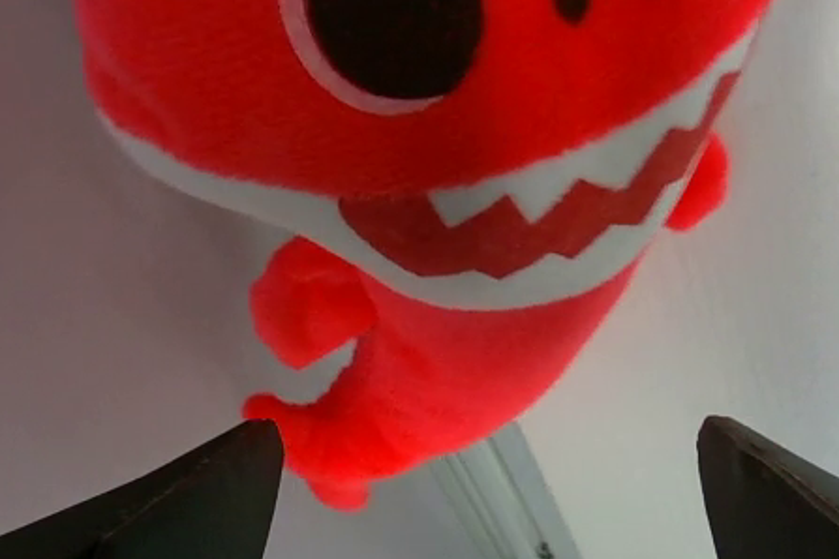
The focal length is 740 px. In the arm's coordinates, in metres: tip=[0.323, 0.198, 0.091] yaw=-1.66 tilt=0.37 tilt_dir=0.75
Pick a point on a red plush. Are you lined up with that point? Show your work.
Red plush: at (462, 89)
Spot straight below the gripper: (519, 364)
Offset right in the image ≈ 0.004 m
Offset up in the image ≈ 0.077 m
Image right, in the arm's axes = (cos(yaw), sin(yaw)) = (cos(-1.66), sin(-1.66)) = (-0.089, -0.996)
Image up, in the arm's axes = (-sin(yaw), cos(yaw)) = (0.996, -0.089)
Move = offset right * image right + offset up * image up = 0.004 * (-0.089, -0.996) + 0.077 * (0.996, -0.089) = (0.076, -0.011) m
Target = tip + move = (0.323, 0.198) + (0.076, -0.011) = (0.399, 0.187) m
Length of the move = sqrt(0.076^2 + (-0.011)^2) = 0.077 m
Lined up (within 0.02 m)? 0.077 >= 0.02, so no
